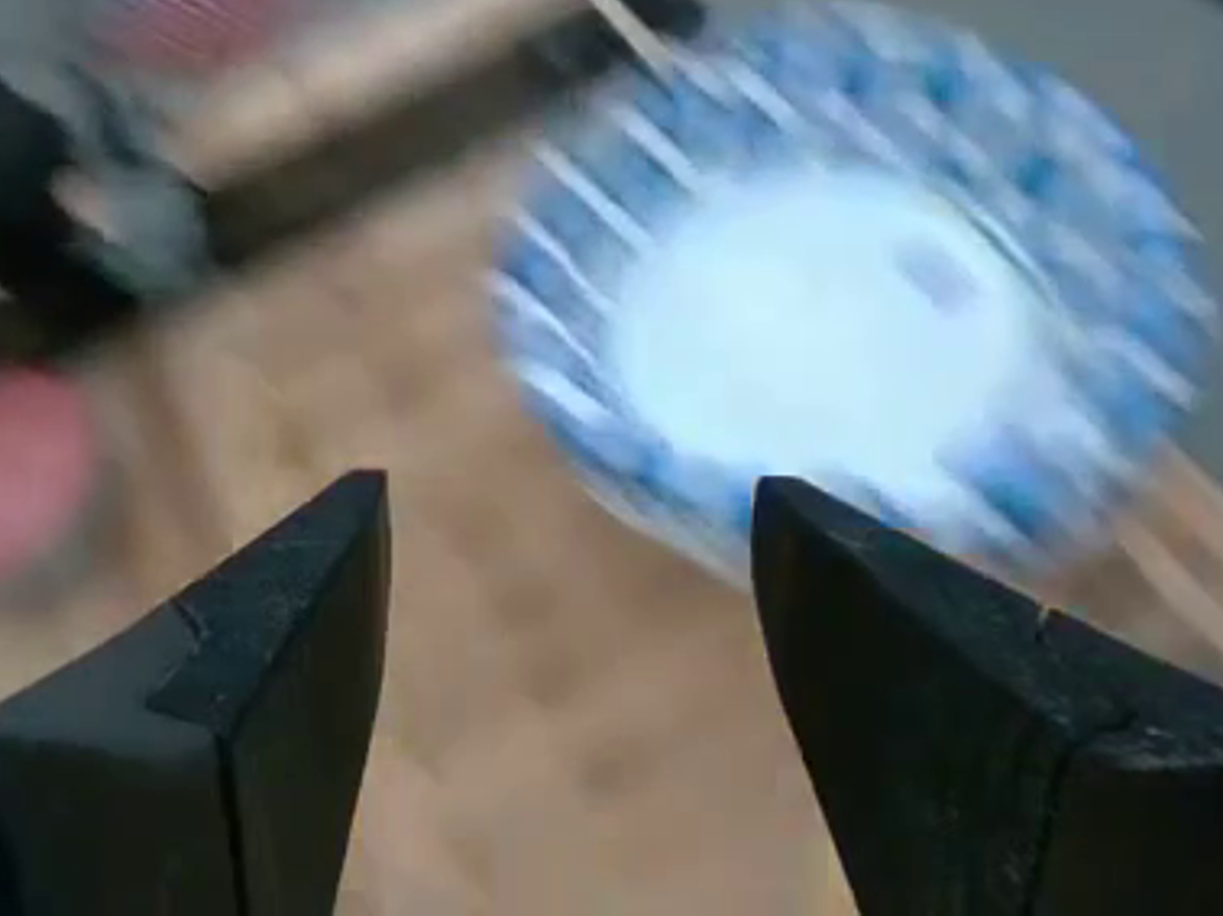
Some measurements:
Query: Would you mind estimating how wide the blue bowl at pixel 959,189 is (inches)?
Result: 7.7
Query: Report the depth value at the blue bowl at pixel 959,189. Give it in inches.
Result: 12.3
